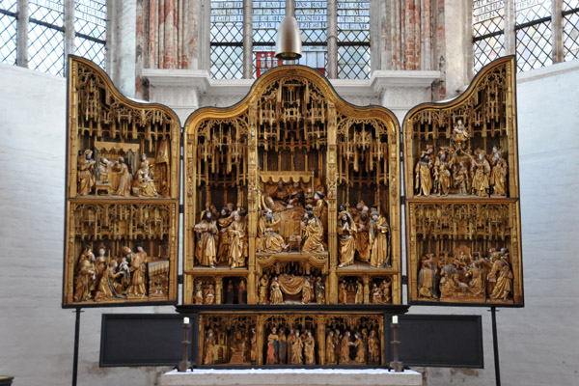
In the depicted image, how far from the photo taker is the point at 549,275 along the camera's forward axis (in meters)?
15.2

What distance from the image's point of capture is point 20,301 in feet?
49.0

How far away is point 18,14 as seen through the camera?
652 inches

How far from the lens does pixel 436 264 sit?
13.6 meters

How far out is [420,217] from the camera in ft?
44.5

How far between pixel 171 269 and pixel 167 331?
1.11 meters

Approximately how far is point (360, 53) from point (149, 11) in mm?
5282

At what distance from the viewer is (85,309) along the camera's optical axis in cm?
1580

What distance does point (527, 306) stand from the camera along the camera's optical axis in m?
15.4

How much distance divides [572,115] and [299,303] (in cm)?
668

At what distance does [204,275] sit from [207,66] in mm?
6802

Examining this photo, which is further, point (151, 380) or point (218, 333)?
point (151, 380)

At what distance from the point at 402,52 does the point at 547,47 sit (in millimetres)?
3217

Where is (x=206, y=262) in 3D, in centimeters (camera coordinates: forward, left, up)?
(1387, 153, -128)

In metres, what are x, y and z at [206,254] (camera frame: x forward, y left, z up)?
(13.82, 1.51, -1.12)

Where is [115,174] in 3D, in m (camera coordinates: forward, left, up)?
(13.54, 3.12, 0.34)

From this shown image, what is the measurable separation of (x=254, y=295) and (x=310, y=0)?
28.8 ft

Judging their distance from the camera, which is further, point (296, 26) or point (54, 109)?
point (54, 109)

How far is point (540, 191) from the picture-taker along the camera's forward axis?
51.1ft

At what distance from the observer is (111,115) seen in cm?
1356
